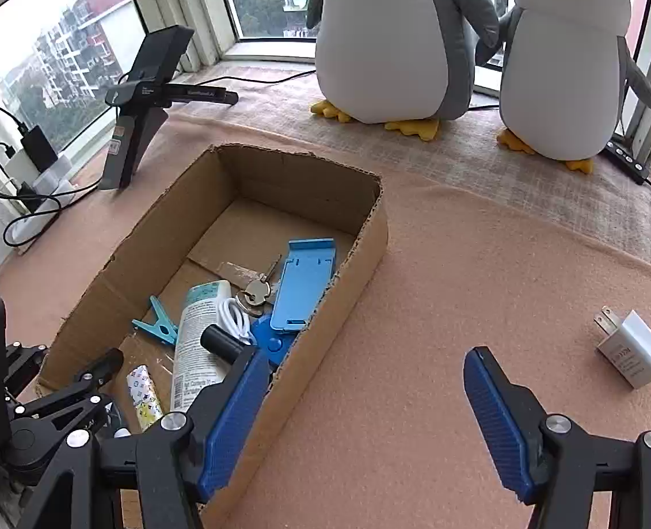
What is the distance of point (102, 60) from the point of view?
46.2cm

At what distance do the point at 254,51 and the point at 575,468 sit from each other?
0.666m

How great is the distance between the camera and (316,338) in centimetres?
19.2

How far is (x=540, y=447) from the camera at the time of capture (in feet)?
0.205

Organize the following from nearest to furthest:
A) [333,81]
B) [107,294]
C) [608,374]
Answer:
[608,374] → [107,294] → [333,81]

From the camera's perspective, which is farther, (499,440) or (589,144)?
(589,144)

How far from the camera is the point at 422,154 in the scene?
315mm

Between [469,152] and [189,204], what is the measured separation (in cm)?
25.5

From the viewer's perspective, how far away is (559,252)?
0.228 metres

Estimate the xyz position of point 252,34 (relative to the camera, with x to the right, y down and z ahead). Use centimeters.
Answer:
(-15.3, -44.7, 58.6)

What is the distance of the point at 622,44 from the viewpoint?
0.569ft

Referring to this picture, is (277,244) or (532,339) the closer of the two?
(532,339)

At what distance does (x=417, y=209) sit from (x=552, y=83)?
0.166 m

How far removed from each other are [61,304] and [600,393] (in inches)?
18.91

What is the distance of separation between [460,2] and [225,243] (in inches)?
11.65

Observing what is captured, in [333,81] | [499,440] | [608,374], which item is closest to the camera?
[499,440]

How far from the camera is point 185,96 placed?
38.8cm

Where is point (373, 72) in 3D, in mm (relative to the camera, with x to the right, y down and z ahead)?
(41, -175, 292)

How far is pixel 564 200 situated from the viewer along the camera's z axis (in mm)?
253

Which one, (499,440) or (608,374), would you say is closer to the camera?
(499,440)

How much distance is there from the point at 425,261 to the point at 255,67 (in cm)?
45.2

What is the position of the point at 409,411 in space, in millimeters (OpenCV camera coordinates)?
(48, 87, 196)

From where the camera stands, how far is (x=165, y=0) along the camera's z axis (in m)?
0.435
